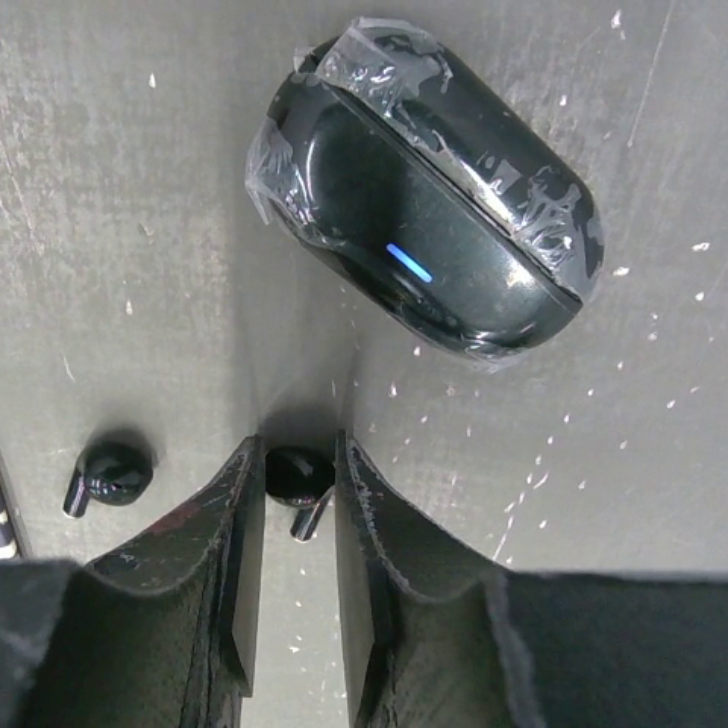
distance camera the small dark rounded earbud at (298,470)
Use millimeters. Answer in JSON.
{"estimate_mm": 147}
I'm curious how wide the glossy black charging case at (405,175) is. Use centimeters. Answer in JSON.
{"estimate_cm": 3.8}
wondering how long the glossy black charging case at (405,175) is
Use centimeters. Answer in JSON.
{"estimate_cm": 6.4}
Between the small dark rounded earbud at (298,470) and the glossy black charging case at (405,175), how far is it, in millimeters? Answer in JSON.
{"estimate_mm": 79}
